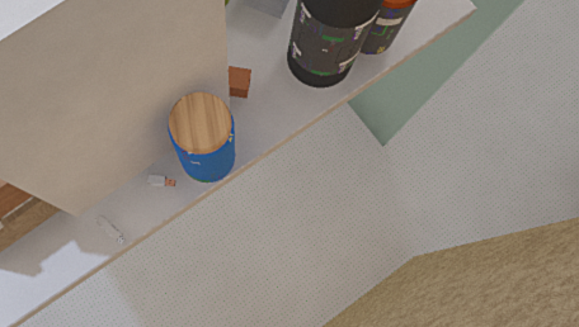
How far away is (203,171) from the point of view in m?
0.574

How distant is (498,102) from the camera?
5.750 feet

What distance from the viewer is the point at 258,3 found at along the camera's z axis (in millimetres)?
687

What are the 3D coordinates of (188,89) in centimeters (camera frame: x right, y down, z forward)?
(-10.5, -7.7, 52.1)

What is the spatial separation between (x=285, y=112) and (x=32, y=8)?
0.411 meters

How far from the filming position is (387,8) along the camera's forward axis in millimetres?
590

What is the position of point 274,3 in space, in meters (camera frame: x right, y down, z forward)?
(-0.020, -0.211, 0.673)

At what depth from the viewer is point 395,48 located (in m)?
0.709

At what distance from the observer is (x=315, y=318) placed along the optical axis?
151.8 centimetres

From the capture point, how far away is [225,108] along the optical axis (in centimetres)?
51.5

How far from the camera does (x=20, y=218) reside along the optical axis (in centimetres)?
54.2

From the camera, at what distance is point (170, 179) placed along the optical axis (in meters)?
0.623

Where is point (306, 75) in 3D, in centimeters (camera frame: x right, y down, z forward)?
(2.1, -11.3, 65.7)
